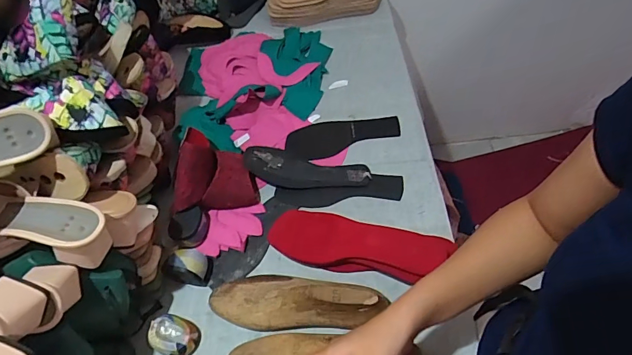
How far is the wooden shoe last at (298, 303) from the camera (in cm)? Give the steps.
Opposite edges: (209, 302), (389, 302)
Physical span ≈ 24.0 cm
Span in pixels = 389 - 209 = 180 px
Focal length ≈ 410 px
Distance = focal length * physical span / span in pixels = 410 * 24.0 / 180 = 54.7 cm
